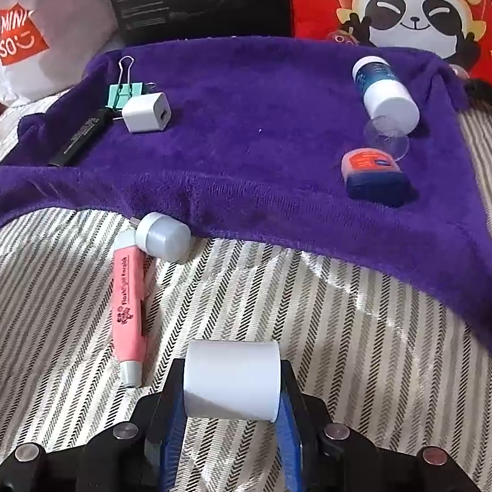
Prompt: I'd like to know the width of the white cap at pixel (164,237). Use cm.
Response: around 2.1 cm

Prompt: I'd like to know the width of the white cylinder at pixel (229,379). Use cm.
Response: around 3.0 cm

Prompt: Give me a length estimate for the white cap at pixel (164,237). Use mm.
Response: around 30 mm

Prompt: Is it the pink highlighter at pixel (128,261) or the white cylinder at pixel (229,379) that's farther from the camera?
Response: the pink highlighter

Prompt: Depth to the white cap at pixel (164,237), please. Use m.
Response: around 0.161 m

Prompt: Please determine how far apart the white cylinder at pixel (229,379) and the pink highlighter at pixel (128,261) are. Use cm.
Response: around 9.7 cm

